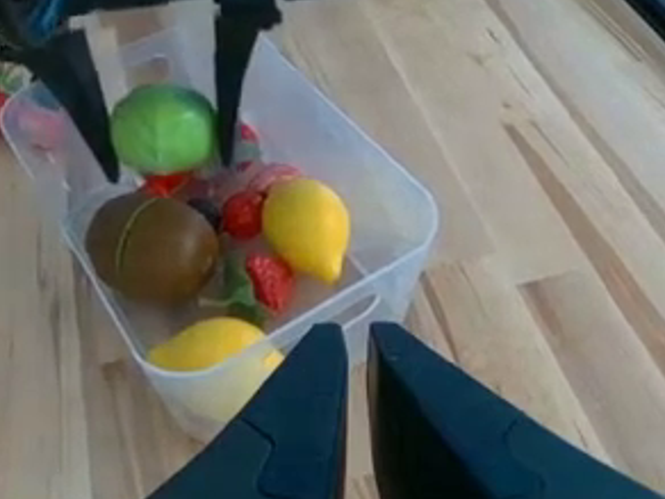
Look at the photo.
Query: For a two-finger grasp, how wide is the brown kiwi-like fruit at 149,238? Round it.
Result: Something like 7 centimeters.
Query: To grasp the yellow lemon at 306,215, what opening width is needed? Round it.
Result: Maybe 4 centimeters.
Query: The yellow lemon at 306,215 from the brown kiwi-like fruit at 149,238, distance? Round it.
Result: About 8 centimeters.
